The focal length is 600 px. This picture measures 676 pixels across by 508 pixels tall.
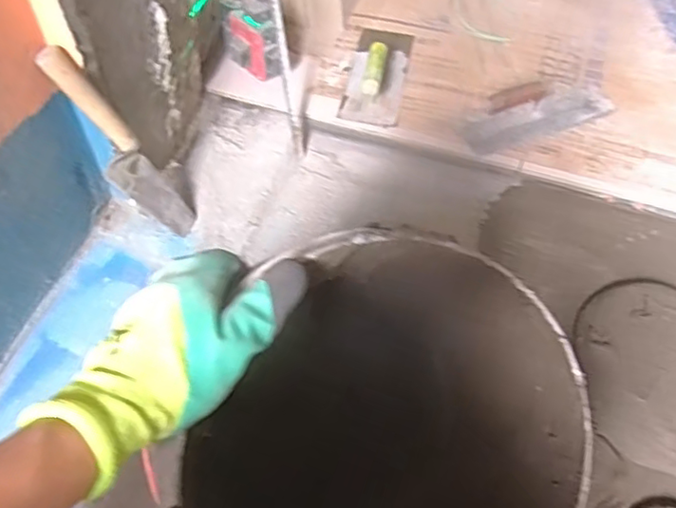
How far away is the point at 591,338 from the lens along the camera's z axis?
82.7cm

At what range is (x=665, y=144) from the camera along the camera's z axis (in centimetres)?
101.9

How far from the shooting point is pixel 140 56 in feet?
2.80

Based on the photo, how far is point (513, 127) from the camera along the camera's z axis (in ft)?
3.36

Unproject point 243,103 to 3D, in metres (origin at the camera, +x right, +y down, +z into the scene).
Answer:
(-0.167, -0.268, 1.094)

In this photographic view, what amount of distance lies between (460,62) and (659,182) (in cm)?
41.0

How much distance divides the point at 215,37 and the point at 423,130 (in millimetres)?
413

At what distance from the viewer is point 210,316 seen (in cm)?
34.4

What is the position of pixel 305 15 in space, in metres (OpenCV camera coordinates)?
(-0.060, -0.446, 1.151)

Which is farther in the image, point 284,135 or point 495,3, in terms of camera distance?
point 495,3

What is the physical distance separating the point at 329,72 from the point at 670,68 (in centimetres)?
64.9

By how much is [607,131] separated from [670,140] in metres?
0.11

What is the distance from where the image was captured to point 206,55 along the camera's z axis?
1114mm

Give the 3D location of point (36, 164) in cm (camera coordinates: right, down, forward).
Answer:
(-37.2, -11.0, 76.9)

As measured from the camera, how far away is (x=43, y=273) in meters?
0.84

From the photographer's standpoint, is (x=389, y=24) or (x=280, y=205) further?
(x=389, y=24)

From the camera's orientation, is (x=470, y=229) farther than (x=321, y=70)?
No

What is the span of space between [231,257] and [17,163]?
0.47 metres

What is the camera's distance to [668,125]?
105.1 centimetres

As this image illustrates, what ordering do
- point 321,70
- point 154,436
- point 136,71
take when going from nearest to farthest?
1. point 154,436
2. point 136,71
3. point 321,70

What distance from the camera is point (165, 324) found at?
0.34m

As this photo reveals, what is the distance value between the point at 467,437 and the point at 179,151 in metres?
0.69

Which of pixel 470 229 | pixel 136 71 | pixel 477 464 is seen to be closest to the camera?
pixel 477 464
